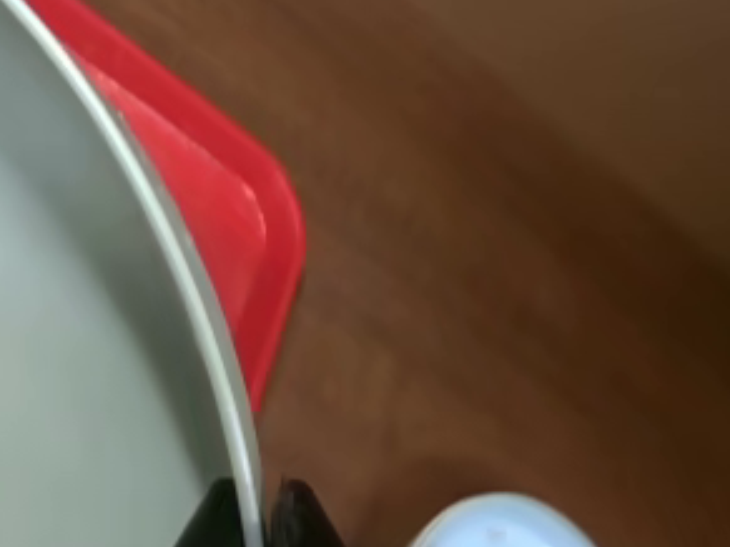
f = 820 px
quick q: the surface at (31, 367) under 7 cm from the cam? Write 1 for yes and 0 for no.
0
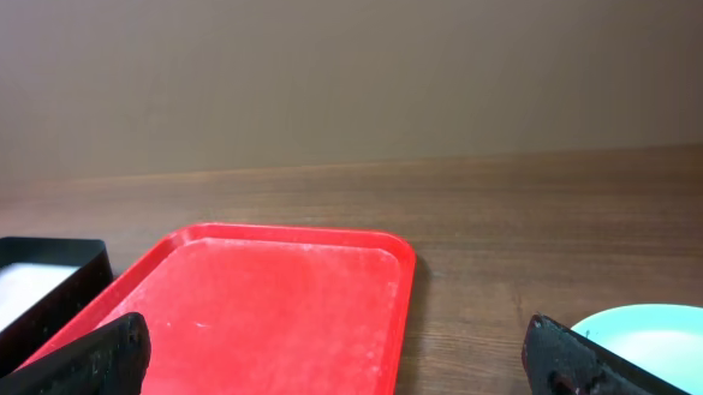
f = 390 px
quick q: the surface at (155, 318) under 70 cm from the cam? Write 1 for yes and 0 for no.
1
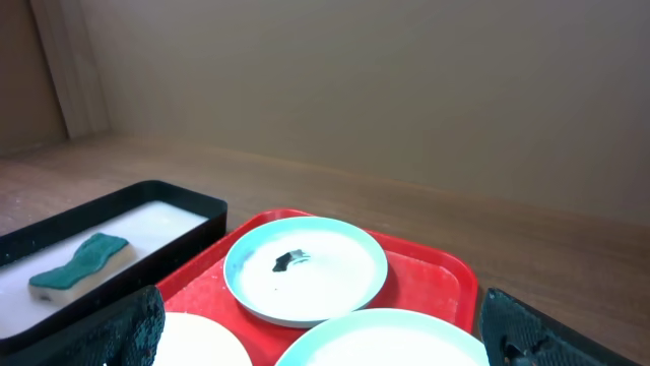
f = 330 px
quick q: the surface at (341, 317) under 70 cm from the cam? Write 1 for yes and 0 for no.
1
